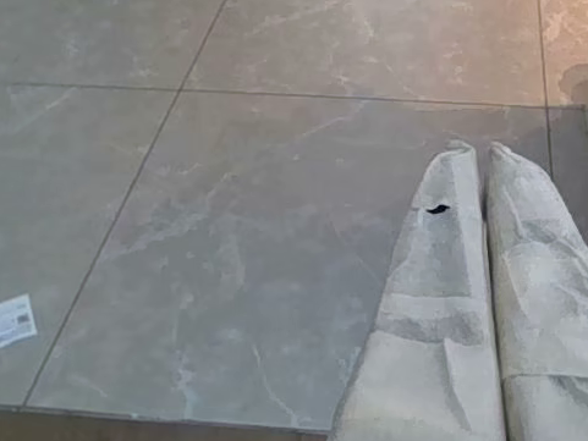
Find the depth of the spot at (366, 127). 126.2 centimeters
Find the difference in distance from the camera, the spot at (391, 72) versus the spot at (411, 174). 19.4 centimeters
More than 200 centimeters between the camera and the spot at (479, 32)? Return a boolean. False
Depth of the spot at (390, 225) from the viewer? 110.0 centimeters
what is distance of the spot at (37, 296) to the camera 106.7 centimeters
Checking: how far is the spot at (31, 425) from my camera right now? 92.9 centimeters
